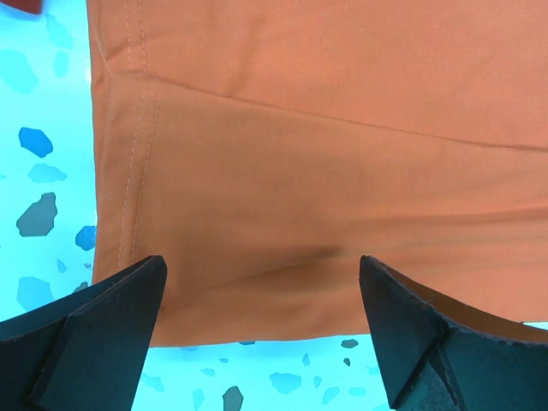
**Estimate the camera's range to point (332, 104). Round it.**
Its depth is about 17 cm.

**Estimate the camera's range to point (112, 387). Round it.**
Its depth is about 10 cm.

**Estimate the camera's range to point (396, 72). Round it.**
Its depth is about 17 cm.

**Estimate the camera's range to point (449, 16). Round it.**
Its depth is about 17 cm.

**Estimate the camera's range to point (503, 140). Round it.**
Its depth is about 19 cm.

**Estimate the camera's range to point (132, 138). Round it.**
Its depth is about 16 cm.

